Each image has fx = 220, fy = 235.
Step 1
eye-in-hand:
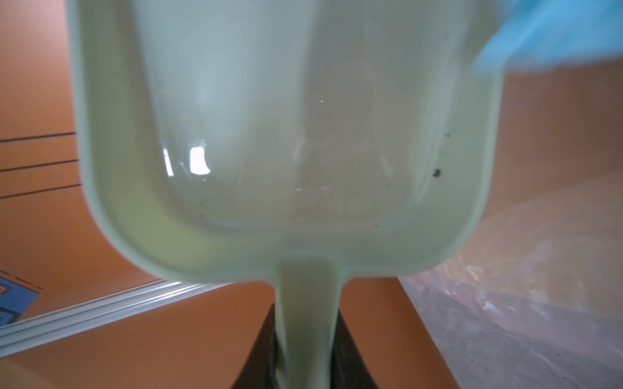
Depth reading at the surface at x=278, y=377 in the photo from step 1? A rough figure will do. 73 mm
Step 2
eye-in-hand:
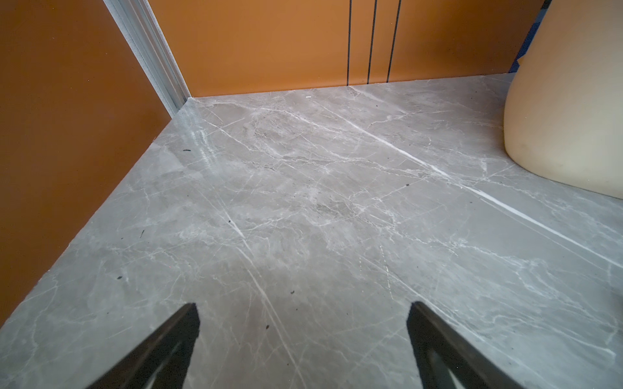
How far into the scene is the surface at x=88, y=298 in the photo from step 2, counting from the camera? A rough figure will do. 187 mm
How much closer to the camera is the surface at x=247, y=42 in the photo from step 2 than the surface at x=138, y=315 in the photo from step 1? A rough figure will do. 142 mm
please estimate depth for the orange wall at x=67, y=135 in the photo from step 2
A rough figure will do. 269 mm
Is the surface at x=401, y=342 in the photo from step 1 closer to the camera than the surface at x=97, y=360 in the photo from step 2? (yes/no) no
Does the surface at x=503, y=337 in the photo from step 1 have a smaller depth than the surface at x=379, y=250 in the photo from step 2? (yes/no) no
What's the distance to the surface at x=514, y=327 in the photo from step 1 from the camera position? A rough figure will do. 329 mm
